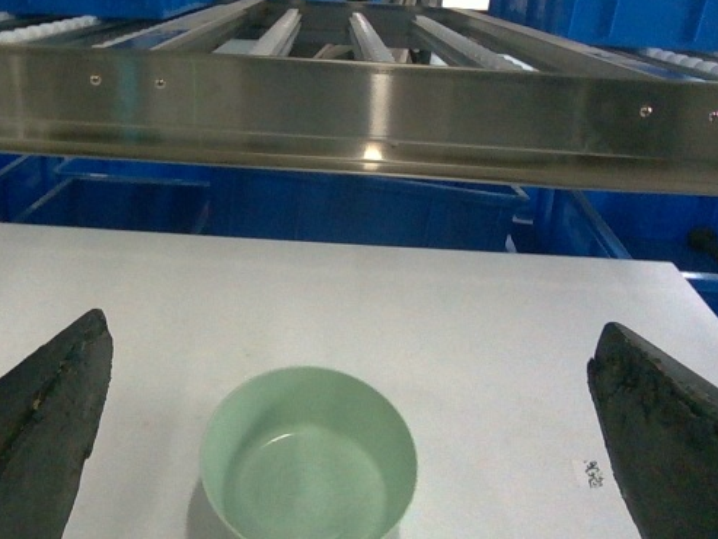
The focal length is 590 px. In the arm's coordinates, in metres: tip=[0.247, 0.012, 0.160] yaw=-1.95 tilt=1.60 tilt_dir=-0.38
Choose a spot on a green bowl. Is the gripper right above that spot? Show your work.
Green bowl: pixel (310, 456)
Where the gripper would land: below the image
Error right in the image ≈ 0.005 m
Error up in the image ≈ 0.172 m
Image right, in the arm's axes = (cos(yaw), sin(yaw)) = (cos(-1.95), sin(-1.95)) = (-0.370, -0.929)
Image up, in the arm's axes = (-sin(yaw), cos(yaw)) = (0.929, -0.370)
Move = error right * image right + error up * image up = 0.005 * (-0.370, -0.929) + 0.172 * (0.929, -0.370) = (0.158, -0.068) m
Goal = tip + move = (0.247, 0.012) + (0.158, -0.068) = (0.405, -0.056) m
Length of the move = sqrt(0.158^2 + (-0.068)^2) = 0.172 m
Lined up (within 0.02 m)? 0.172 >= 0.02, so no
